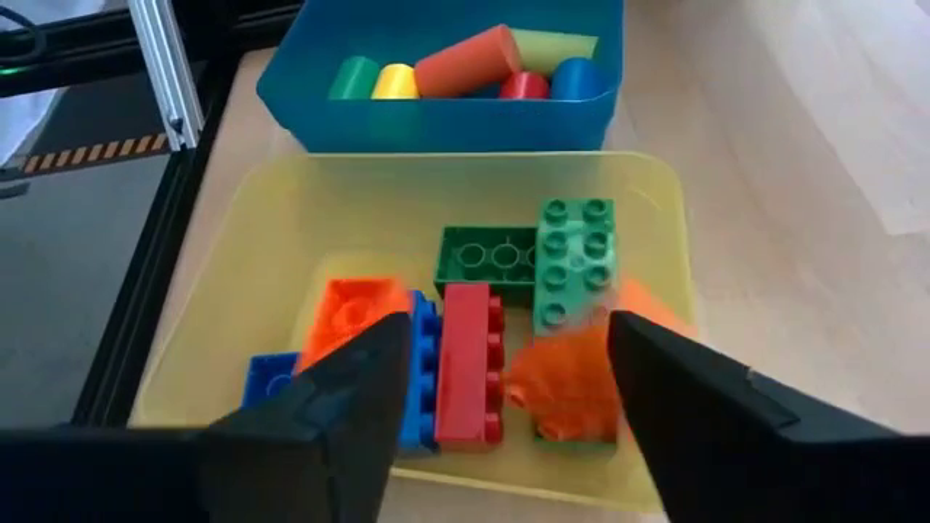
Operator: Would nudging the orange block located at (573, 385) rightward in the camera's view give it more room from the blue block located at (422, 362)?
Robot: yes
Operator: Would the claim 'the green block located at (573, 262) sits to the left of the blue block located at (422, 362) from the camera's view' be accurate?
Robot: no
